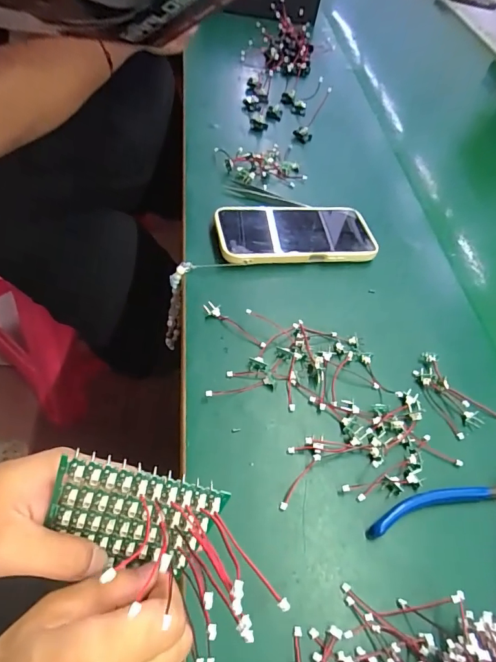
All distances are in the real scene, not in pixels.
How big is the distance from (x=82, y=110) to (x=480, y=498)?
641 mm

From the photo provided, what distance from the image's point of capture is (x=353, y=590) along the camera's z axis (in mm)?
257

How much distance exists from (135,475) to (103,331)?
55.7 cm

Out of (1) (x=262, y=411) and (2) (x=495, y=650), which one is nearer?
(2) (x=495, y=650)

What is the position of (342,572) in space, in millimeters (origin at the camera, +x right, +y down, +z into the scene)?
(62, 161, 264)

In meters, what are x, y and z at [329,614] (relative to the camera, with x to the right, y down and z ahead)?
(0.050, 0.178, 0.246)

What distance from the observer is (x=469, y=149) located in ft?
3.231

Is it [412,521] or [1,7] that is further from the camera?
[1,7]

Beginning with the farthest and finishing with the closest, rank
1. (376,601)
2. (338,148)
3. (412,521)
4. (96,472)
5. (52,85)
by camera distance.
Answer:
(338,148) → (52,85) → (412,521) → (376,601) → (96,472)

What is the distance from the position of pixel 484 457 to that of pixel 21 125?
23.57 inches

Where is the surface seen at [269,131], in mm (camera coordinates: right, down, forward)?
(27, -275, 644)

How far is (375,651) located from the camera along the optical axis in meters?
0.235

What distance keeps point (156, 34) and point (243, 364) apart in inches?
15.43

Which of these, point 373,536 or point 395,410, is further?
point 395,410

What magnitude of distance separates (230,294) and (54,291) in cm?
37.6

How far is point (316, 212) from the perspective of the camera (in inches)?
19.91

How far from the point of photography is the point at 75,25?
46.6 centimetres

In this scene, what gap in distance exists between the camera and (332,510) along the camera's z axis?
0.958 ft

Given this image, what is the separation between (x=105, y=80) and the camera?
56.2 cm

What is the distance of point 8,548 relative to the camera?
0.582 ft

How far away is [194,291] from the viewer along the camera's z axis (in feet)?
1.398

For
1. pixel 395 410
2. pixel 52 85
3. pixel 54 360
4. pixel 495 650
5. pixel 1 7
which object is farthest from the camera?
pixel 54 360

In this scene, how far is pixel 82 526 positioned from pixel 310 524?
0.156 meters
